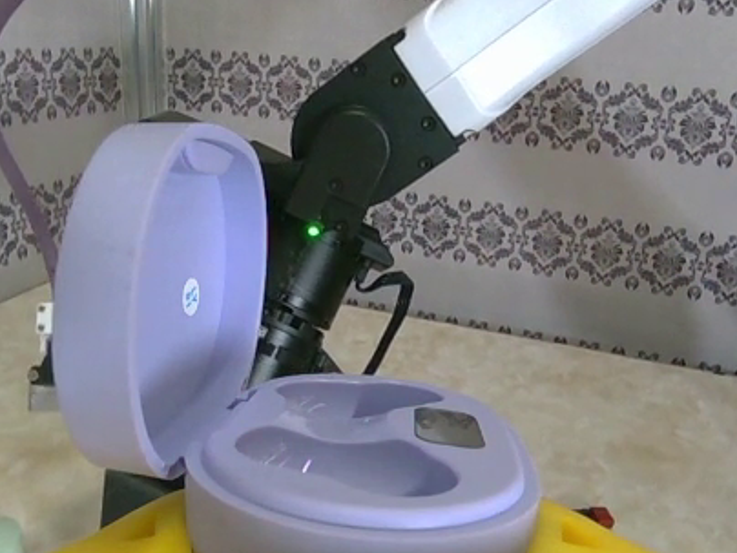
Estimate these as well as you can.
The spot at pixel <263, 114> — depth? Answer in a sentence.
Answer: The camera is 80.8 centimetres from the spot at pixel <263, 114>.
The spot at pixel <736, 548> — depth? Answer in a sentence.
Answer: The camera is 42.1 centimetres from the spot at pixel <736, 548>.
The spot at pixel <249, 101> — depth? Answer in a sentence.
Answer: The camera is 81.4 centimetres from the spot at pixel <249, 101>.
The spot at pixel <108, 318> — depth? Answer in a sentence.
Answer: The camera is 6.5 centimetres from the spot at pixel <108, 318>.
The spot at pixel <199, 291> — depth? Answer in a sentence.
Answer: The camera is 10.3 centimetres from the spot at pixel <199, 291>.
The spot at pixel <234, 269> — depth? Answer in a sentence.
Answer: The camera is 11.1 centimetres from the spot at pixel <234, 269>.
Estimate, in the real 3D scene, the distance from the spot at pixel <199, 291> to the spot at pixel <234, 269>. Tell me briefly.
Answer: Approximately 0.9 centimetres.
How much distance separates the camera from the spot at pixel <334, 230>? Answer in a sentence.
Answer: It's about 31.9 centimetres away.
